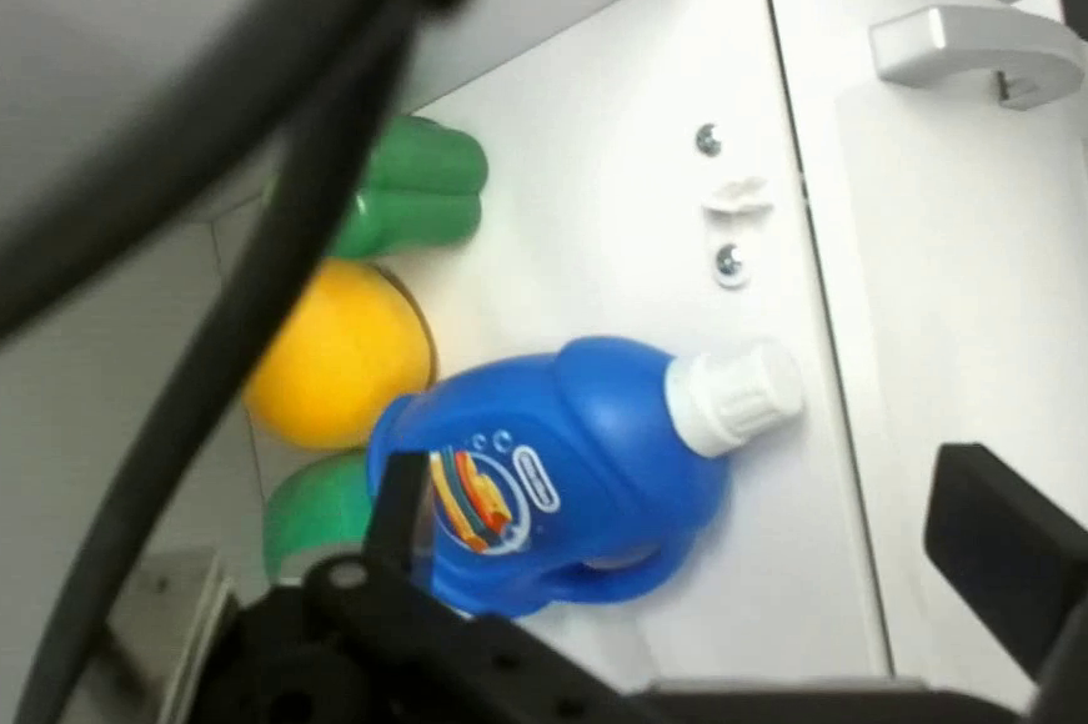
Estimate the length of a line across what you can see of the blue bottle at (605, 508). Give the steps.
Actual size ≈ 6.9 cm
Opposite edges: (561, 350), (630, 598)
Size in pixels = √((630 − 561)² + (598 − 350)²) = 257 px
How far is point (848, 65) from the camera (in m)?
0.233
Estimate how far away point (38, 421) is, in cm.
35.3
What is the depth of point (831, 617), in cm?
22.6
